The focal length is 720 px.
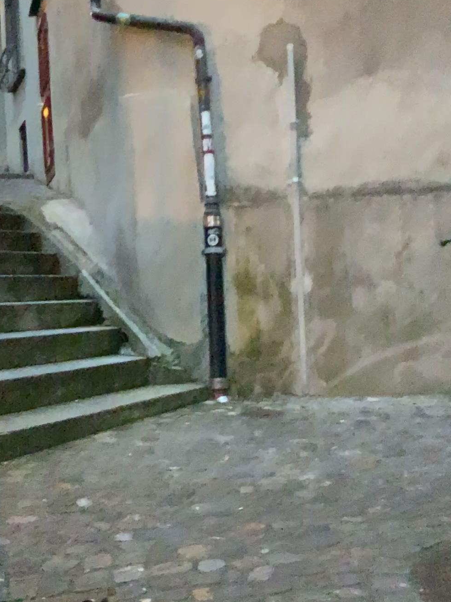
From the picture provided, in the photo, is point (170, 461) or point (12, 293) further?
point (12, 293)

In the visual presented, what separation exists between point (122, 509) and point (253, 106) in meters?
3.06

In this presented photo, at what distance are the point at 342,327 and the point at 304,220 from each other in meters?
0.73

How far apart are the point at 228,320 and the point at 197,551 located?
2526 millimetres

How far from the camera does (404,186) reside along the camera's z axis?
4717 millimetres

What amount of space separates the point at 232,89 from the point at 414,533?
339 centimetres

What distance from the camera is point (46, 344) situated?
14.1 ft

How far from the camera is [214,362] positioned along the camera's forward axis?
4.62 m

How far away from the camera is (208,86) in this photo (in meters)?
4.82

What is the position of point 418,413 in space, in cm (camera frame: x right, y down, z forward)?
(103, 60, 384)

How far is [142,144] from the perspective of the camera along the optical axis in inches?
191

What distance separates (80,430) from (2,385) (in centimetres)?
48

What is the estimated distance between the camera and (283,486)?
2.81 metres

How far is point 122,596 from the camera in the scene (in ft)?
6.43

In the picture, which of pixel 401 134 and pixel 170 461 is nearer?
pixel 170 461

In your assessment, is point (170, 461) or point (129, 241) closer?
point (170, 461)

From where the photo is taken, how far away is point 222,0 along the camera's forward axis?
191 inches

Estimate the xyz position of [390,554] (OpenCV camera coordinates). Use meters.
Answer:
(0.48, 0.74, 2.11)

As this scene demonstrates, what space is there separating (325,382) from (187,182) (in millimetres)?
1582

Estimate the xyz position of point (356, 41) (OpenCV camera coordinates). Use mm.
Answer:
(873, -1730, 4837)

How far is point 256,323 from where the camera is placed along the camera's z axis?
184 inches
